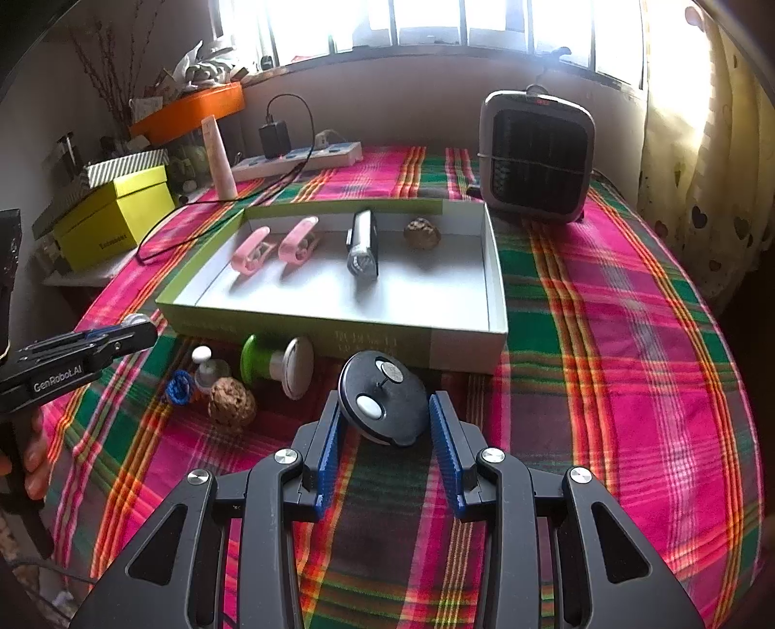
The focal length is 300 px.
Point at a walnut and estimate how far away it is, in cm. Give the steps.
Position in the image: (423, 233)
Edge pixels: (408, 224), (435, 247)
Size in the image = √((435 − 408)² + (247 − 224)²) = 35 px
Physical size ≈ 2.9 cm
Distance = focal length × physical size ÷ size in the image = 300 × 2.9 ÷ 35 = 24.9 cm
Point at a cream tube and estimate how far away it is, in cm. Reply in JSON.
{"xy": [221, 159], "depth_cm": 35.1}
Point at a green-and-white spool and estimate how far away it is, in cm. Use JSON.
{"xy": [271, 363], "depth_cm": 15.1}
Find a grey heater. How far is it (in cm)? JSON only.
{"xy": [538, 155], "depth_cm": 22.0}
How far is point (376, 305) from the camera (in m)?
0.204
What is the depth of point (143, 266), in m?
0.303
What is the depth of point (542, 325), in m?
0.180
